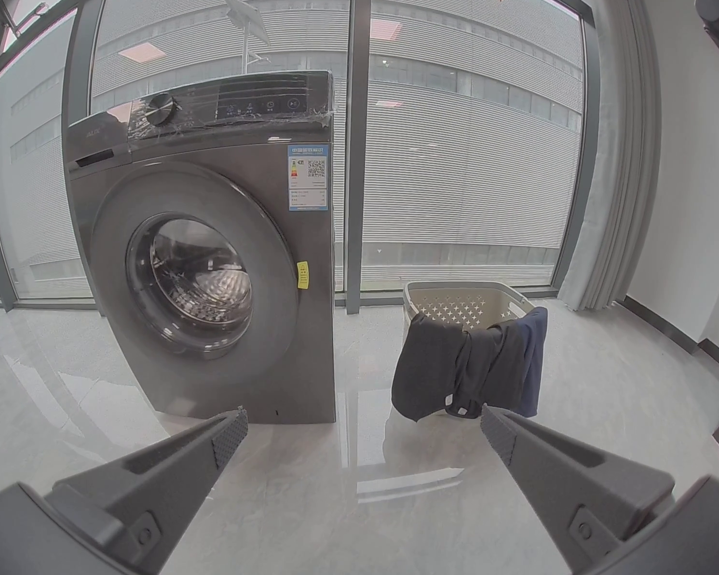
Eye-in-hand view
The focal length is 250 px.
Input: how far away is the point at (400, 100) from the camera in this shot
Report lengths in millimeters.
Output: 997 millimeters
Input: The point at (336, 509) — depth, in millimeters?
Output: 459 millimeters
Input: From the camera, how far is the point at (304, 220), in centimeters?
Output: 42.2 centimeters
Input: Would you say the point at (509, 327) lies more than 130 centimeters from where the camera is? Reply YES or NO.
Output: NO
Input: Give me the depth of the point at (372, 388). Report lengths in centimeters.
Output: 82.2 centimeters
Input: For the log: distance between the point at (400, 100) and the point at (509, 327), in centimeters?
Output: 108.2 centimeters
